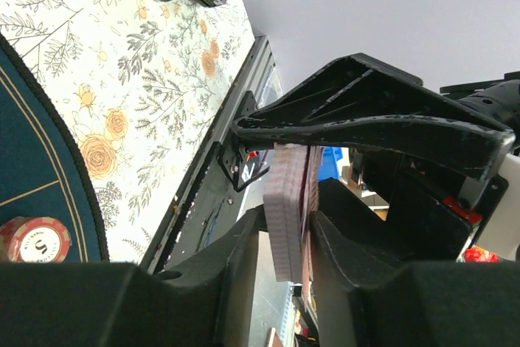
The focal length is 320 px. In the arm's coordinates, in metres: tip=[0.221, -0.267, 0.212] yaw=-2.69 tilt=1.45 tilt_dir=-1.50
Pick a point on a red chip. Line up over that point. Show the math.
Red chip: pixel (29, 240)
Going straight down, the gripper lands at: (12, 227)
Gap right in the picture ≈ 0.009 m
Gap up in the picture ≈ -0.008 m
Picture right, in the arm's axes = (cos(yaw), sin(yaw)) = (cos(-2.69), sin(-2.69)) = (-0.900, -0.436)
Picture up, in the arm's axes = (-sin(yaw), cos(yaw)) = (0.436, -0.900)
Move = gap right × picture right + gap up × picture up = 0.009 × (-0.900, -0.436) + (-0.008) × (0.436, -0.900) = (-0.012, 0.003) m
Goal = tip + move = (0.221, -0.267) + (-0.012, 0.003) = (0.209, -0.264) m
Length of the move = √((-0.012)² + 0.003²) = 0.012 m
Already lined up (within 0.02 m)? 0.012 < 0.02, so yes
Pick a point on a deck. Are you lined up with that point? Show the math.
Deck: pixel (289, 214)
Going straight down, the gripper lands at: (12, 227)
Gap right in the picture ≈ -0.018 m, ignoring height (the point only appears right of the landing spot because of the viewpoint)
Gap up in the picture ≈ -0.005 m, ignoring height (the point only appears above the landing spot because of the viewpoint)
Picture right, in the arm's axes = (cos(yaw), sin(yaw)) = (cos(-2.69), sin(-2.69)) = (-0.900, -0.436)
Picture up, in the arm's axes = (-sin(yaw), cos(yaw)) = (0.436, -0.900)
Move = gap right × picture right + gap up × picture up = -0.018 × (-0.900, -0.436) + (-0.005) × (0.436, -0.900) = (0.014, 0.012) m
Goal = tip + move = (0.221, -0.267) + (0.014, 0.012) = (0.235, -0.255) m
Length of the move = √(0.014² + 0.012²) = 0.018 m
Lined up (within 0.02 m)? 0.018 < 0.02, so yes
